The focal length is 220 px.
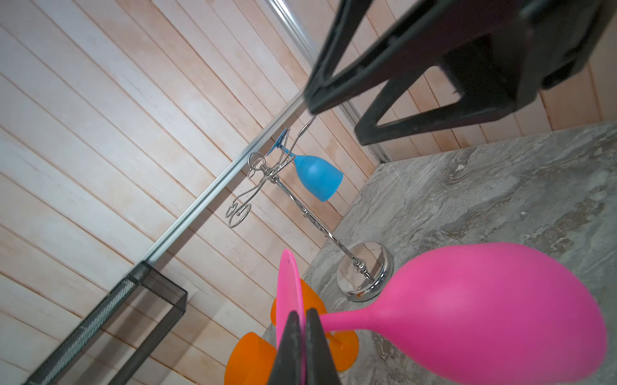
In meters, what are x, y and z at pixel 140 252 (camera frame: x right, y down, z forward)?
(-0.409, 0.128, 0.546)

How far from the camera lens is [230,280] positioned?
2.087 ft

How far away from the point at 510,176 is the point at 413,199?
0.193 meters

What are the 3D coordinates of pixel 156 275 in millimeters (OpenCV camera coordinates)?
(-340, 169, 506)

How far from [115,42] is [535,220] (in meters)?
0.944

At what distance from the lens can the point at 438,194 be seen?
1.727 feet

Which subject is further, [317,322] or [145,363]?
[145,363]

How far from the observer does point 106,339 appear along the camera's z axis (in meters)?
0.511

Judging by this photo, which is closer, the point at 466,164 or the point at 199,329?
the point at 466,164

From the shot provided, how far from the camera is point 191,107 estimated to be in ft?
1.978

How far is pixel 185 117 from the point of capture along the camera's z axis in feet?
1.956

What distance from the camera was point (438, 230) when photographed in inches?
18.11

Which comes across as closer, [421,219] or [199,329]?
[421,219]

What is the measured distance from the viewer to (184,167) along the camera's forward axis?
593 mm

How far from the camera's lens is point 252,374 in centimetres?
32.8

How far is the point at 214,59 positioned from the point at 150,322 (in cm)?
69.0

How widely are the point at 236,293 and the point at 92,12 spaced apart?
0.754 m

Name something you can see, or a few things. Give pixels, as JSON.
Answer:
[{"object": "pink wine glass", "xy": [484, 317]}]
